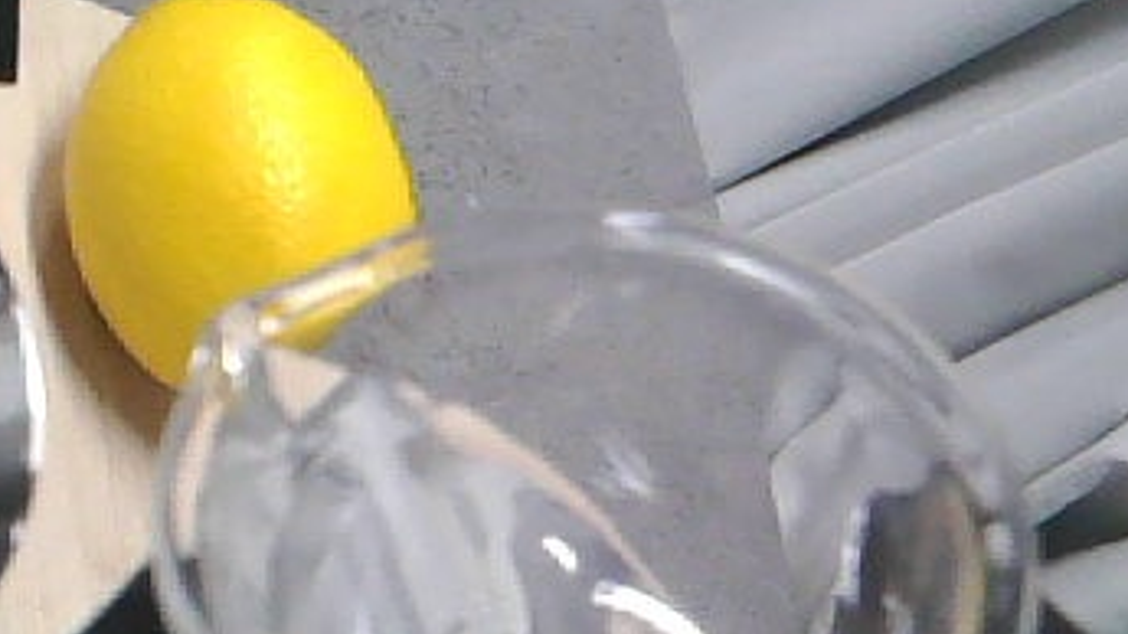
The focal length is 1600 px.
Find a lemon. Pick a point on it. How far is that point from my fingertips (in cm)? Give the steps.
Where the fingertips would meet: pixel (590, 619), depth ≈ 11.7 cm
Lemon: pixel (230, 161), depth ≈ 29.2 cm
Ahead = object depth − fingertip depth = 29.2 − 11.7 = 17.5 cm
Right of the fingertips ≈ -6.5 cm
Down from the fingertips ≈ -3.6 cm
Distance = √(ahead² + right² + down²) = √(17.5² + (-6.5)² + (-3.6)²) = 19.0 cm
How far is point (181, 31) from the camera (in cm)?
30.6
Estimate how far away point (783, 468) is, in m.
0.109
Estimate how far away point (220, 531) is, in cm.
10.2
